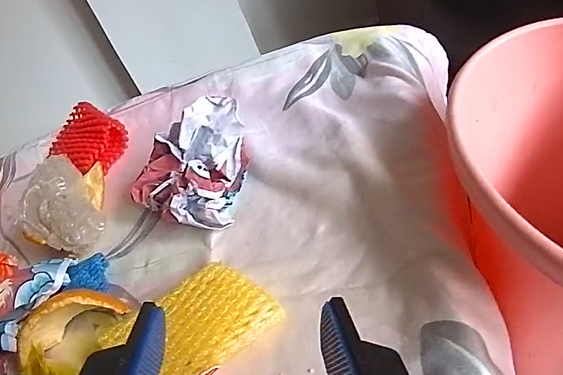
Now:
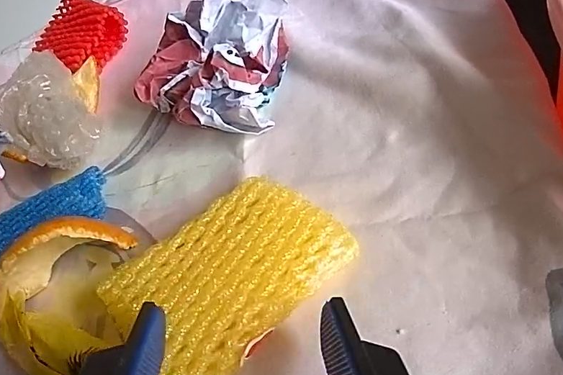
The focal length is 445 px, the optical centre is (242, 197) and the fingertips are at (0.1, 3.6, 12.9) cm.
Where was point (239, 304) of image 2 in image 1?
[194, 348]
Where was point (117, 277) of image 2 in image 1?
[112, 331]
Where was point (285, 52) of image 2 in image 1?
[246, 163]
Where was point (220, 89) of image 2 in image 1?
[192, 196]
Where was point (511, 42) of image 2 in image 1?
[423, 144]
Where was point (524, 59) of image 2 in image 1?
[431, 158]
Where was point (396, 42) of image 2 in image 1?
[331, 151]
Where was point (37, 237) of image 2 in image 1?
[55, 303]
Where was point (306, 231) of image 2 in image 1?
[245, 300]
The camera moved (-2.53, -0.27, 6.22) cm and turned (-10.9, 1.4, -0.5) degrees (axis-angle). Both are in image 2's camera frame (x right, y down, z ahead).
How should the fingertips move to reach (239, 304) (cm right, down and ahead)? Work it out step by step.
In image 1: (194, 348)
Lens distortion: small
Corrected for the turn = (194, 348) rotated by (10.9, -1.4, 0.5) degrees = (184, 258)
Parallax in x = 184 − 239 = -55 px
Pixels from centre = 184 − 242 = -58 px
Depth = (focal length × move right − pixels from centre × move ahead) ÷ parallax = (445 × (-2.53) − (-58) × 6.22) ÷ (-55) = (-1125.85 − (-360.76)) ÷ (-55) = -765.09 ÷ (-55) = 13.9 cm
Right of the camera = (x − centre x) × depth ÷ focal length = (239 − 242) × 13.9 ÷ 445 = -0.1 cm
Down from the camera = (y − centre y) × depth ÷ focal length = (304 − 197) × 13.9 ÷ 445 = 3.3 cm
Offset = (right, down, depth) − fingertips = (-0.1, 3.3, 13.9) − (0.1, 3.6, 12.9) = (-0.2, -0.3, 1.0) cm
Is that point where the fingertips would close? maybe
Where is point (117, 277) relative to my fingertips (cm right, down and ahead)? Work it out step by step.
In image 1: (112, 331)
Lens distortion: too large to triangulate
Estimated depth ≈ 15.1 cm
Right of the camera ≈ -4.4 cm
Down from the camera ≈ 2.8 cm
Offset = (right, down, depth) − fingertips = (-4.4, 2.8, 15.1) − (0.1, 3.6, 12.9) = (-4.5, -0.8, 2.2) cm
Is that point where the fingertips would close? no
